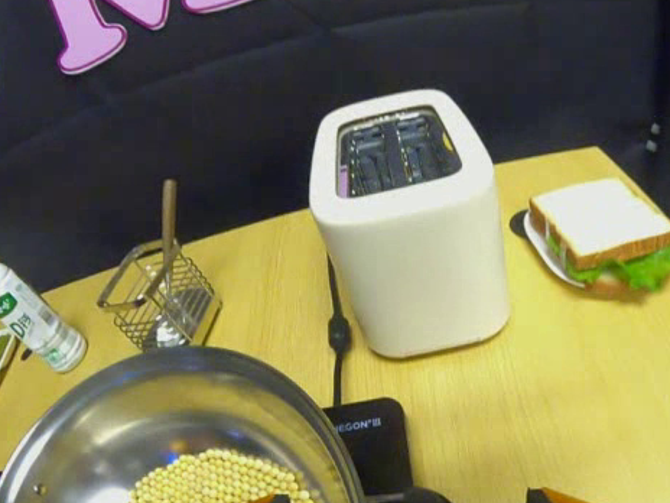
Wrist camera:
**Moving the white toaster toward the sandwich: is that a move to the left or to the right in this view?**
right

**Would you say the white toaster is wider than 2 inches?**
yes

